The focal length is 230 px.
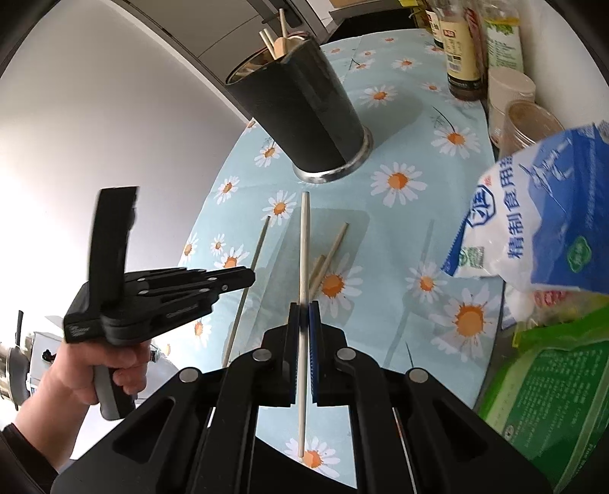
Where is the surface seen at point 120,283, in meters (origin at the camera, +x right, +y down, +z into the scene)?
(-0.121, 0.021, 0.121)

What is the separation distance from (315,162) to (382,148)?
0.285ft

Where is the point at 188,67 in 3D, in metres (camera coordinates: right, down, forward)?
(-0.793, -1.294, 1.103)

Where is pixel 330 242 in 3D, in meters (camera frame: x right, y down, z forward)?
(0.030, -0.010, 0.248)

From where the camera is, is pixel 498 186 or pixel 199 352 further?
pixel 199 352

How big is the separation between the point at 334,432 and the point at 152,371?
1401 mm

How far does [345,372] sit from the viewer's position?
7.4cm

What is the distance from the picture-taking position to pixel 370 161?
260 millimetres

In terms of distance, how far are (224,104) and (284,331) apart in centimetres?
188.4

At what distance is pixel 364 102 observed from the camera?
0.309m

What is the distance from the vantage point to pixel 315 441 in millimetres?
170

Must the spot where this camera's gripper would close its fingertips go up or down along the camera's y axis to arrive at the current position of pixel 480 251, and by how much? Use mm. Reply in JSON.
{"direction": "up", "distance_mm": 37}

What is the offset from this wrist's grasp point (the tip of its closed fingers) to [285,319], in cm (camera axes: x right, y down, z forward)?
(-1.9, 3.5, 11.2)

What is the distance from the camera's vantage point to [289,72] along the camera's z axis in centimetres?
15.8

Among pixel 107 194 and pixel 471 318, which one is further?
pixel 471 318

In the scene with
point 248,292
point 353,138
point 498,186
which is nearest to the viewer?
point 498,186

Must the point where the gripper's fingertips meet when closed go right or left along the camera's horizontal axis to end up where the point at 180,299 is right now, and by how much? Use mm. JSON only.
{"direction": "left", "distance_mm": 87}

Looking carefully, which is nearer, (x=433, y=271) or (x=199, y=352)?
(x=433, y=271)

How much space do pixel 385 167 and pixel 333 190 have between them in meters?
0.069

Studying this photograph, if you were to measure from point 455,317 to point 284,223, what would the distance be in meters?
0.220

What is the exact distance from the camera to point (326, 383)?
70mm

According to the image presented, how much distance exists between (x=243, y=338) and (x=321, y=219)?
0.169 metres

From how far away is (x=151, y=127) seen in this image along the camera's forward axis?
1.069m

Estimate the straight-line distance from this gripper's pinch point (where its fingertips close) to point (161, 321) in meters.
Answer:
0.095

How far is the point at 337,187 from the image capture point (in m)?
0.271

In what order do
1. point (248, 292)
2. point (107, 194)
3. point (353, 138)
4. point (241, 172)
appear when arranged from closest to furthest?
point (107, 194), point (353, 138), point (248, 292), point (241, 172)

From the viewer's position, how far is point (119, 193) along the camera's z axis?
112 mm
